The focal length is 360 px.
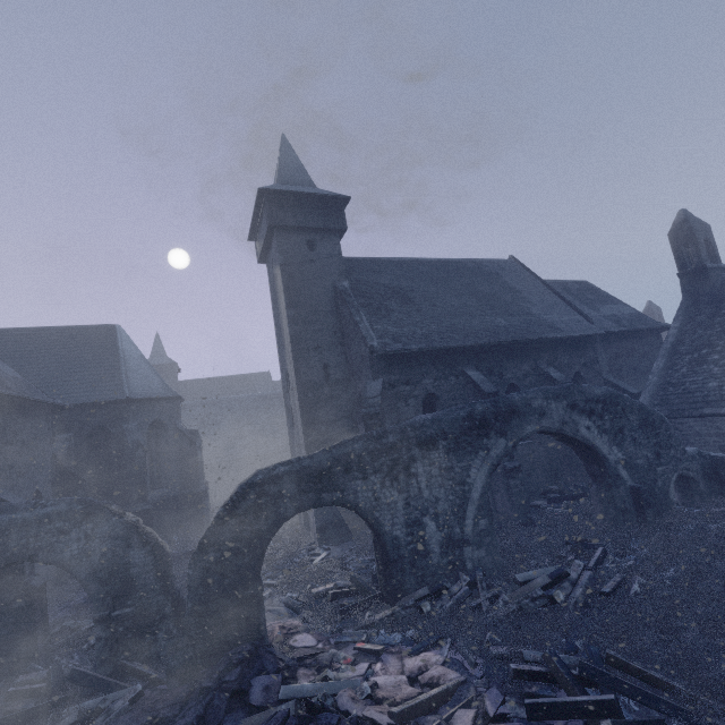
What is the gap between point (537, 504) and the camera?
1519 cm

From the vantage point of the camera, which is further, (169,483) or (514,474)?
(169,483)

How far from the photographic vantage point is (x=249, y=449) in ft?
109

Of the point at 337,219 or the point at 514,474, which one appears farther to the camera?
the point at 337,219

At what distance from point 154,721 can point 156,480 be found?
47.9 ft

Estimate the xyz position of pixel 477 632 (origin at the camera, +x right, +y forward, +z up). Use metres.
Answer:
(2.33, 7.34, -5.47)

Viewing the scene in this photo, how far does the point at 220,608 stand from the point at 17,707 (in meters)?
4.15

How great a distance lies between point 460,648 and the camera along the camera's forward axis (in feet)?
22.6

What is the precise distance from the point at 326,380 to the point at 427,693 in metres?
11.2

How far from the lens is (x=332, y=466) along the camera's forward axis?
885cm

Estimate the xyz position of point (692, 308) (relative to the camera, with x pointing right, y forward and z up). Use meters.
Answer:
(16.99, 18.66, 2.77)

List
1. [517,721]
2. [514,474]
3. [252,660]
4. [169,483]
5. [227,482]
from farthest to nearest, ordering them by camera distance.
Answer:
[227,482], [169,483], [514,474], [252,660], [517,721]

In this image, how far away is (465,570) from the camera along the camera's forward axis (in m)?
9.41

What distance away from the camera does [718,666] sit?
19.2 feet

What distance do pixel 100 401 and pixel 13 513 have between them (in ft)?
34.5

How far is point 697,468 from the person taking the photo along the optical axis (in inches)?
490

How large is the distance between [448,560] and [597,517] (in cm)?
596

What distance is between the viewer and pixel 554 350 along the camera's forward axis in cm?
1775

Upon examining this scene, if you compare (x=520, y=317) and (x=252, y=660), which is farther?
(x=520, y=317)

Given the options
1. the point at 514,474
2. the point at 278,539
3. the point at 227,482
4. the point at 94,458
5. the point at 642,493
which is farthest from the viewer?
the point at 227,482

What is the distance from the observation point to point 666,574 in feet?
26.6

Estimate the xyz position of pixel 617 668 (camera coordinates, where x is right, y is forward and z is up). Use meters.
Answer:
(4.05, 5.75, -4.86)

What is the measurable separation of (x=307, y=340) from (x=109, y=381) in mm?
10833
